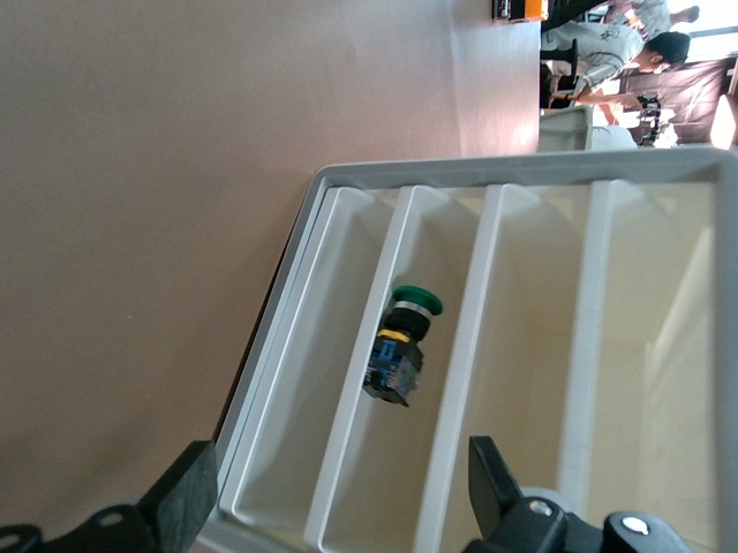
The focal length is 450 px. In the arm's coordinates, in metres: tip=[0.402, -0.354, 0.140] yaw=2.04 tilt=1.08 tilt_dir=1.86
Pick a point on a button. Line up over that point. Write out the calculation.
Button: pixel (399, 345)
Spot straight below the gripper: (107, 372)
Error right in the picture ≈ 0.128 m
Error up in the picture ≈ -0.012 m, after correcting for the viewing angle (in raw pixels, the point is above the landing spot)
Picture right, in the arm's axes = (cos(yaw), sin(yaw)) = (cos(2.04), sin(2.04)) = (-0.452, 0.892)
Picture up, in the arm's axes = (-sin(yaw), cos(yaw)) = (-0.892, -0.452)
Move = error right × picture right + error up × picture up = 0.128 × (-0.452, 0.892) + (-0.012) × (-0.892, -0.452) = (-0.047, 0.120) m
New position = tip + move = (0.402, -0.354) + (-0.047, 0.120) = (0.355, -0.234) m
Length of the move = √((-0.047)² + 0.120²) = 0.129 m
Lined up already (within 0.02 m)? 0.129 ≥ 0.02, so no
